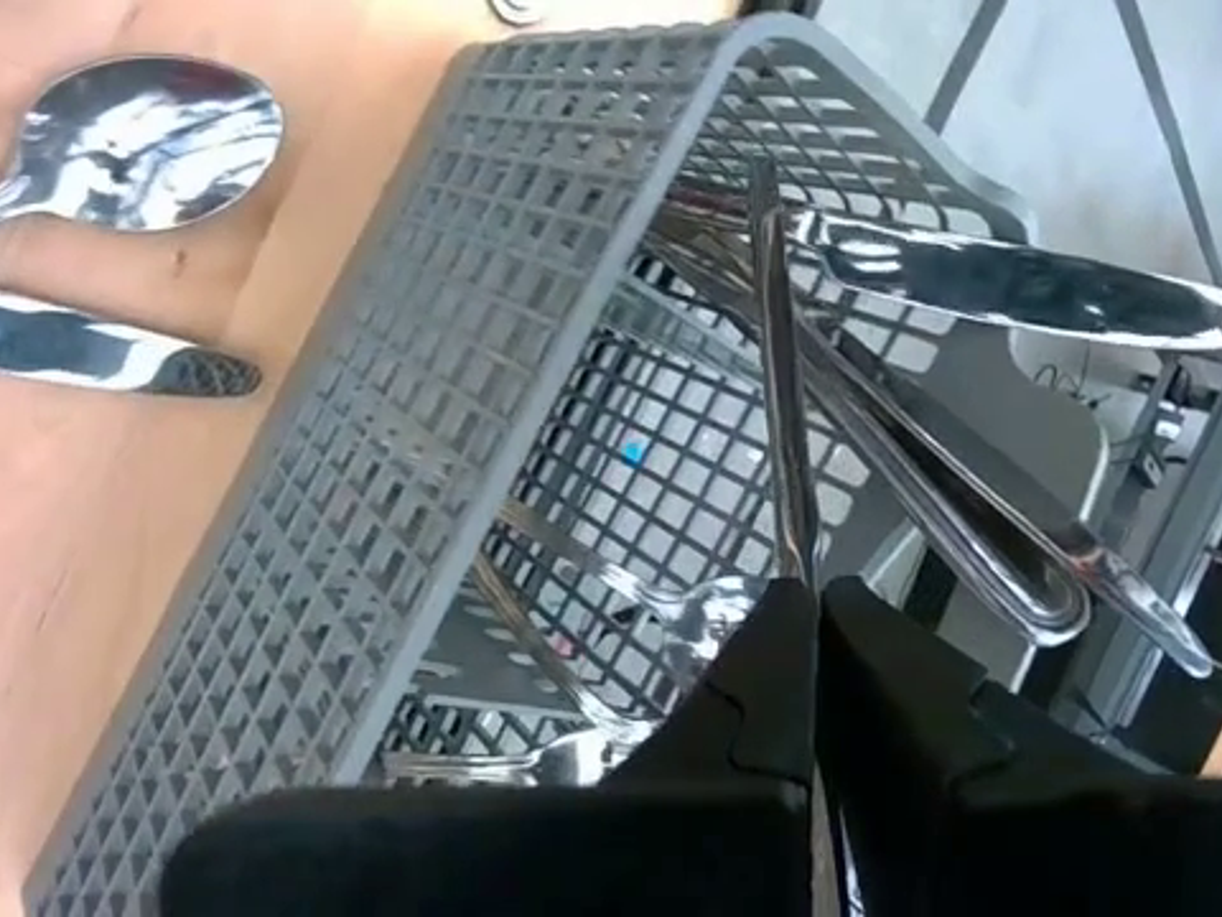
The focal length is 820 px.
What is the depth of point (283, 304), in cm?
24.3
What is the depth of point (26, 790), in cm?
24.2
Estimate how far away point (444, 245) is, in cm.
20.3
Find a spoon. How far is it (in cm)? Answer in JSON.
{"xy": [148, 141], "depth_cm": 19.3}
